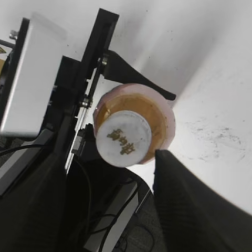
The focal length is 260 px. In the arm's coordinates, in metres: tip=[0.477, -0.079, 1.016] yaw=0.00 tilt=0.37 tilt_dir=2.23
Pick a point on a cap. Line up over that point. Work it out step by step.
Cap: pixel (123, 137)
Where the gripper would land: (118, 157)
Gap right in the picture ≈ 0.003 m
Gap up in the picture ≈ 0.011 m
Picture right, in the arm's axes = (cos(yaw), sin(yaw)) = (cos(0.00), sin(0.00)) = (1.000, 0.000)
Picture up, in the arm's axes = (-sin(yaw), cos(yaw)) = (0.000, 1.000)
Move = gap right × picture right + gap up × picture up = 0.003 × (1.000, 0.000) + 0.011 × (0.000, 1.000) = (0.003, 0.011) m
Goal = tip + move = (0.477, -0.079) + (0.003, 0.011) = (0.480, -0.068) m
Distance to move = √(0.003² + 0.011²) = 0.011 m
Lined up already (within 0.02 m)? 0.011 < 0.02, so yes
